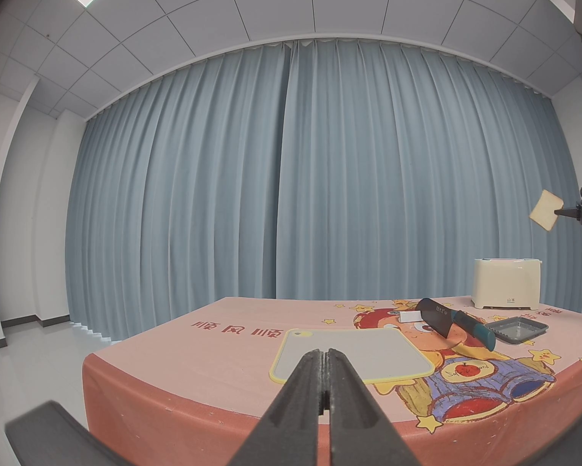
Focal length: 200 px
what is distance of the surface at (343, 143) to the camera 1.20 metres
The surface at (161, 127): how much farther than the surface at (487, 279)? 1.17 metres
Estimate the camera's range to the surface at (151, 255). 1.40 metres
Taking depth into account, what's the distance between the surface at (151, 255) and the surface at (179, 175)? 0.66 metres
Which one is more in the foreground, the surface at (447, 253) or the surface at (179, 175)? the surface at (447, 253)
